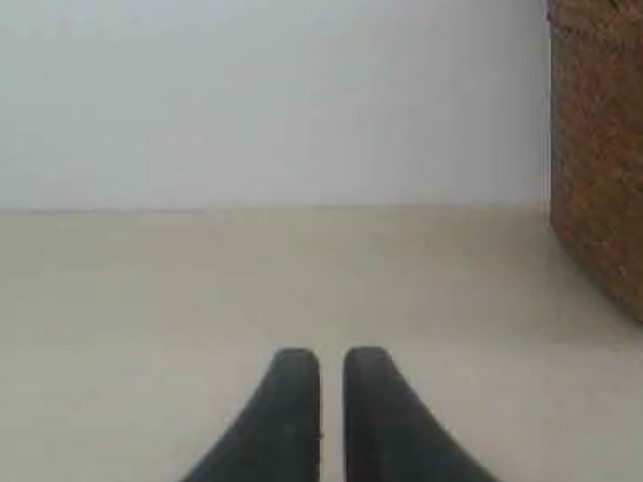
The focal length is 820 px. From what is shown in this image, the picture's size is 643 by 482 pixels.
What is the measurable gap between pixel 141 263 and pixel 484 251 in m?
0.259

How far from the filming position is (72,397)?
0.475 meters

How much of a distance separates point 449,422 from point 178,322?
0.195 m

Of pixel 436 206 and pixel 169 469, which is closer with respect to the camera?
pixel 169 469

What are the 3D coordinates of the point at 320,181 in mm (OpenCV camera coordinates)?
(-1, -51, 701)

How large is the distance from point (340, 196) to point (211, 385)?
0.269 m

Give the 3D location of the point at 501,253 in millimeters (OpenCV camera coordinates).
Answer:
(136, 9, 620)

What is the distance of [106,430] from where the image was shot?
1.473ft

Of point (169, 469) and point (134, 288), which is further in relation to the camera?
point (134, 288)

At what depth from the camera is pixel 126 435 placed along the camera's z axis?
444 mm

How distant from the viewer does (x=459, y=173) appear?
695 millimetres

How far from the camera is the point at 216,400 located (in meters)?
0.469

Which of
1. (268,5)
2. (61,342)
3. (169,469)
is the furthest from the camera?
(268,5)

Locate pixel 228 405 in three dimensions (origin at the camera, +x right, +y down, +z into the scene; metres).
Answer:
(-0.052, 0.092, 0.464)

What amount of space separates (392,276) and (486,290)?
0.067m

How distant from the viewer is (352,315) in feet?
1.795

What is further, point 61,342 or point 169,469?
point 61,342

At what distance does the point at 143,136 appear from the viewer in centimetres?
68.6

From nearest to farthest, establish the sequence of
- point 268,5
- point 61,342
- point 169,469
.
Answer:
1. point 169,469
2. point 61,342
3. point 268,5

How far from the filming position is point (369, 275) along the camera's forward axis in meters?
0.596

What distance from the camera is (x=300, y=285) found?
58.6cm

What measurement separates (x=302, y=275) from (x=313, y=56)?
0.181 m

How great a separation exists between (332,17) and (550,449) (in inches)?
14.50
